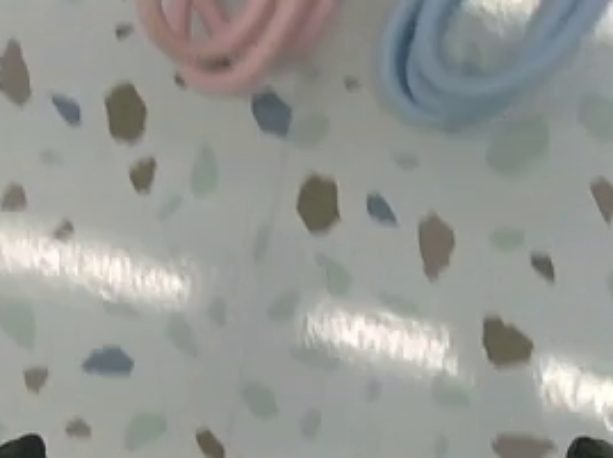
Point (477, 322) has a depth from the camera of 30 cm.
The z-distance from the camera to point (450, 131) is 29 cm.
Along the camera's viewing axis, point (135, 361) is 32 cm out.
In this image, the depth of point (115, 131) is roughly 31 cm.
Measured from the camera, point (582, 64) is 28 cm away.
